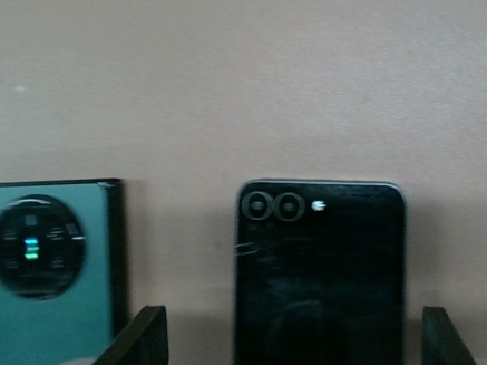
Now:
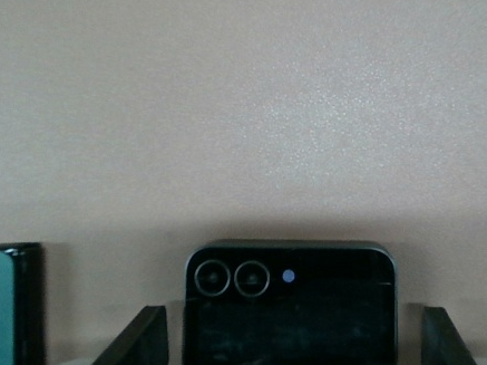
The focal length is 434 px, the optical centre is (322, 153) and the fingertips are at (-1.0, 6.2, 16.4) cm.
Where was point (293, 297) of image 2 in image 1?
[323, 224]
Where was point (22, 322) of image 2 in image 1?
[113, 241]
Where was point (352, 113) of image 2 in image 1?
[374, 73]
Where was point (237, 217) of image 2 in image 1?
[277, 161]
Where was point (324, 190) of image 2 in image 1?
[350, 138]
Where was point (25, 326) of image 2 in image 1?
[114, 245]
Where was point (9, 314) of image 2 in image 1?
[103, 233]
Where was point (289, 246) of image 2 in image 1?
[319, 182]
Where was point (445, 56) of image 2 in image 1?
[455, 23]
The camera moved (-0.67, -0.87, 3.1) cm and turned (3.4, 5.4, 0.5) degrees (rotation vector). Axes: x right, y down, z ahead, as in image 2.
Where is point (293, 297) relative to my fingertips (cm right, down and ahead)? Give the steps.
Same point in image 1: (323, 224)
Lens distortion: small
Corrected for the turn = (323, 224) rotated by (-3.4, -5.4, -0.5) degrees = (282, 251)
Disparity in y = 251 − 297 = -46 px
Pixels from centre = 251 − 153 = 98 px
Depth = (focal length × move down − pixels from centre × move ahead) / disparity = (434 × (-0.87) − 98 × 3.1) / (-46) = (-377.58 − 303.8) / (-46) = -681.38 / (-46) = 14.8 cm
Right of the camera = (x − centre x) × depth / focal length = (293 − 322) × 14.8 / 434 = -1.0 cm
Down from the camera = (y − centre y) × depth / focal length = (297 − 153) × 14.8 / 434 = 4.9 cm
Offset = (right, down, depth) − fingertips = (-1.0, 4.9, 14.8) − (-1.0, 6.2, 16.4) = (0.0, -1.3, -1.6) cm
Would the fingertips close on that exact spot? maybe
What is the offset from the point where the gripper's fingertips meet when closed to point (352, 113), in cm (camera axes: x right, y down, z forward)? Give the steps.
Same point in image 1: (374, 73)
Lens distortion: small
Corrected for the turn = (374, 73) rotated by (-3.4, -5.4, -0.5) degrees = (332, 100)
Disparity in x = 332 − 352 = -20 px
Pixels from centre = 332 − 322 = 10 px
Depth = (focal length × move right − pixels from centre × move ahead) / disparity = (434 × (-0.67) − 10 × 3.1) / (-20) = (-290.78 − 31) / (-20) = -321.78 / (-20) = 16.1 cm
Right of the camera = (x − centre x) × depth / focal length = (352 − 322) × 16.1 / 434 = 1.1 cm
Down from the camera = (y − centre y) × depth / focal length = (113 − 153) × 16.1 / 434 = -1.5 cm
Offset = (right, down, depth) − fingertips = (1.1, -1.5, 16.1) − (-1.0, 6.2, 16.4) = (2.1, -7.7, -0.3) cm
Would the fingertips close on that exact spot? no
